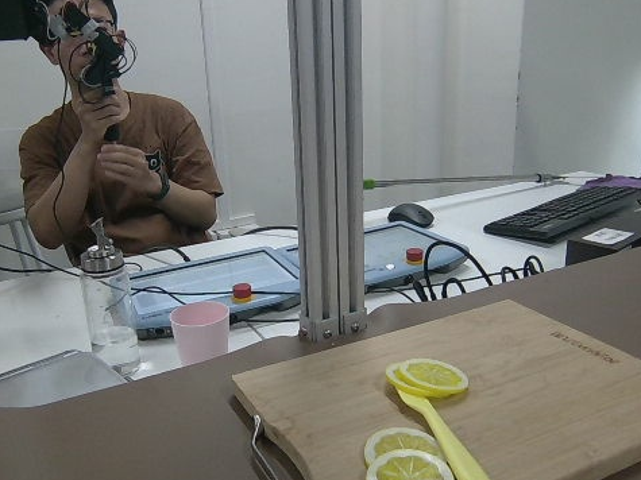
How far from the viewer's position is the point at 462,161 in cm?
268.0

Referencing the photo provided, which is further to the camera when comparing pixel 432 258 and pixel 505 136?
pixel 505 136

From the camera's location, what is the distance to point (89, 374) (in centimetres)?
73.0

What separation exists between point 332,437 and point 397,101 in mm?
2498

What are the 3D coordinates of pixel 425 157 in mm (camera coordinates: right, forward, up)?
(454, 2770, 359)

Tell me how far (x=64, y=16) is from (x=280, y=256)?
1.815 ft

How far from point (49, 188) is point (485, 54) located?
5.828ft

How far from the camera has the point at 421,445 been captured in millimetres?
448

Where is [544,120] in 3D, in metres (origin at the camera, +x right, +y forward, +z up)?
(0.858, 2.486, 0.458)

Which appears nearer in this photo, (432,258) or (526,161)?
(432,258)

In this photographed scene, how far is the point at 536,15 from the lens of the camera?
233.9cm

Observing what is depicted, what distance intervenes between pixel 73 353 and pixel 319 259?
378 millimetres

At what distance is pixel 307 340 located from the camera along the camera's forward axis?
0.642 metres

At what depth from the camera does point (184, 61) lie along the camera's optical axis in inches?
96.16

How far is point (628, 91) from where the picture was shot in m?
2.682

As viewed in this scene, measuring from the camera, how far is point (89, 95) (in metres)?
1.117

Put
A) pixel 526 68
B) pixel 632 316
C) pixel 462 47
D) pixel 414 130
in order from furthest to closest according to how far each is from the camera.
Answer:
pixel 414 130, pixel 462 47, pixel 526 68, pixel 632 316

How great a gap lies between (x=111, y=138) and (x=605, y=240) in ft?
3.013

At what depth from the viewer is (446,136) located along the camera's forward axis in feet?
8.938

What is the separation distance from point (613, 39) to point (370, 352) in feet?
7.947

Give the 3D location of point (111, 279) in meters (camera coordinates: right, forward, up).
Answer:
(-0.258, 0.759, -0.049)

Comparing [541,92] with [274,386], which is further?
[541,92]

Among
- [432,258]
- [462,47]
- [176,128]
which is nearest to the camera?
[432,258]
